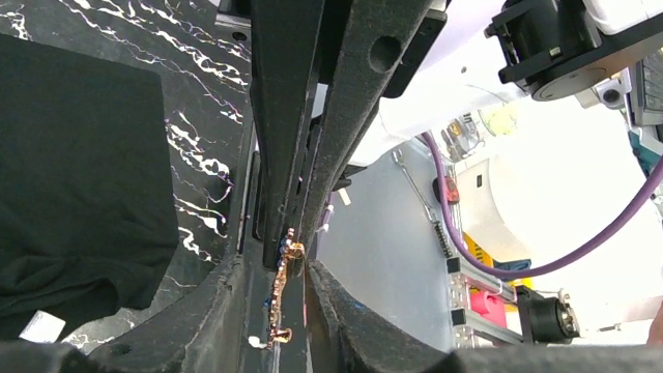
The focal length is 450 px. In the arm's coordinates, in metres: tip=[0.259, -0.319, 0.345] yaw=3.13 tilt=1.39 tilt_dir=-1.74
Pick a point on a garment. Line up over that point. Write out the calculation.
Garment: pixel (13, 222)
Spot straight below the gripper: (271, 264)
Error right in the image ≈ -0.031 m
Error up in the image ≈ 0.109 m
Image right, in the arm's axes = (cos(yaw), sin(yaw)) = (cos(3.13), sin(3.13)) = (-1.000, 0.012)
Image up, in the arm's axes = (-sin(yaw), cos(yaw)) = (-0.012, -1.000)
Move = error right × image right + error up × image up = -0.031 × (-1.000, 0.012) + 0.109 × (-0.012, -1.000) = (0.030, -0.109) m
Goal = tip + move = (0.259, -0.319) + (0.030, -0.109) = (0.289, -0.428) m
Length of the move = √(0.030² + (-0.109)²) = 0.113 m
Lined up before the move (within 0.02 m)? 0.113 ≥ 0.02, so no
